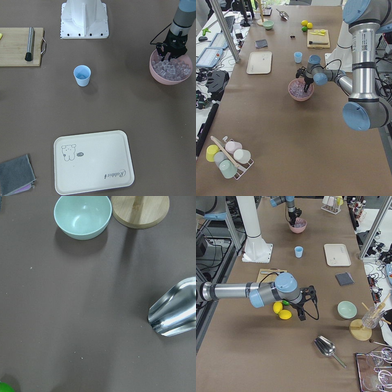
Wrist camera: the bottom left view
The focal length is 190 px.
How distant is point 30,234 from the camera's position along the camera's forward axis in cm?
49.3

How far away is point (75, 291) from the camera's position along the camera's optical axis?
0.44 metres

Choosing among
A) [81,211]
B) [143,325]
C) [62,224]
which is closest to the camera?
[143,325]

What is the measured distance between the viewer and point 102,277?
447 millimetres

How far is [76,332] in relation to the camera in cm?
41.4

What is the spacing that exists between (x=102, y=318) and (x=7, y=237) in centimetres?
33.0

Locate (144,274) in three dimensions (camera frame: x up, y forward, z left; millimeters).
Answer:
(45, 443, -108)

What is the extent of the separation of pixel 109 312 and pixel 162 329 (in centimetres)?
11.7

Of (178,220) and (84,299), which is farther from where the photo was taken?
(178,220)

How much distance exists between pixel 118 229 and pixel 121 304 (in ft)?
0.64

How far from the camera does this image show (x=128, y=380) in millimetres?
382

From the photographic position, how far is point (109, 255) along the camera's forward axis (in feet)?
1.52

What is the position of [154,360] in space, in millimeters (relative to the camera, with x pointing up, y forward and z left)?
(-137, 389, -117)

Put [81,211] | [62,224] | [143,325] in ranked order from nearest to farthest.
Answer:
[143,325] < [62,224] < [81,211]

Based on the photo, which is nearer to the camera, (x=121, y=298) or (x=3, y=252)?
(x=121, y=298)

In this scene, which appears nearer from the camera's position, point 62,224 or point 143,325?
point 143,325

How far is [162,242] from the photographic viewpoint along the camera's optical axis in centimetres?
46.3

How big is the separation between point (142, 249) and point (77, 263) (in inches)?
6.37

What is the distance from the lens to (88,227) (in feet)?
1.58

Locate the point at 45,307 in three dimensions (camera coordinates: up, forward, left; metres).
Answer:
(-0.032, 0.434, 0.122)

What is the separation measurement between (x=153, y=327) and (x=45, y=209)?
1.361 ft

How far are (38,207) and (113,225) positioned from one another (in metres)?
0.21

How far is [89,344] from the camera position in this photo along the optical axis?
1.330ft
